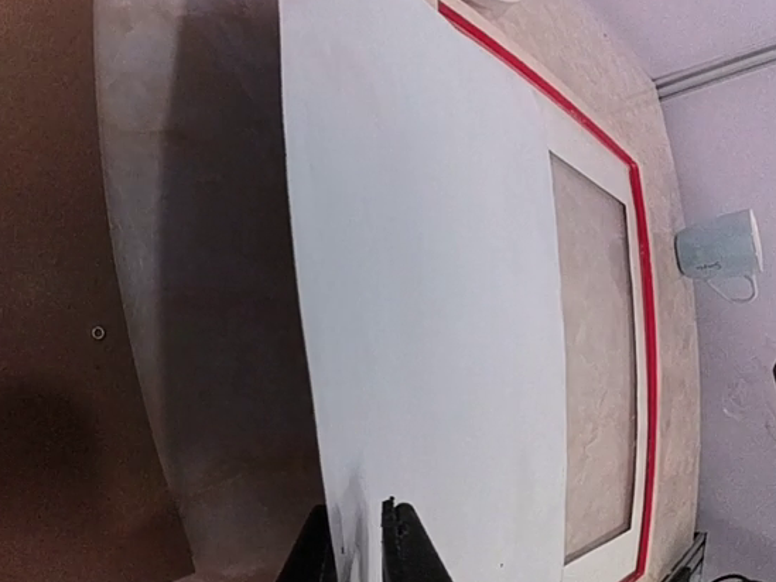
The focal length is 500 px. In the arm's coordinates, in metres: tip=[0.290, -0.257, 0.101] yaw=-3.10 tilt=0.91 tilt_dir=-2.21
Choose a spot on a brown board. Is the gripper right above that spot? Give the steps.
Brown board: pixel (38, 509)
Where the gripper would land: (198, 462)
Error right in the image ≈ -0.060 m
Error up in the image ≈ -0.014 m
Image right, in the arm's axes = (cos(yaw), sin(yaw)) = (cos(-3.10), sin(-3.10)) = (-0.999, -0.042)
Image up, in the arm's axes = (-sin(yaw), cos(yaw)) = (0.042, -0.999)
Move = error right * image right + error up * image up = -0.060 * (-0.999, -0.042) + (-0.014) * (0.042, -0.999) = (0.059, 0.017) m
Target = tip + move = (0.290, -0.257) + (0.059, 0.017) = (0.349, -0.240) m
Distance to move = sqrt(0.059^2 + 0.017^2) = 0.061 m
Lined up (within 0.02 m)? 0.061 >= 0.02, so no
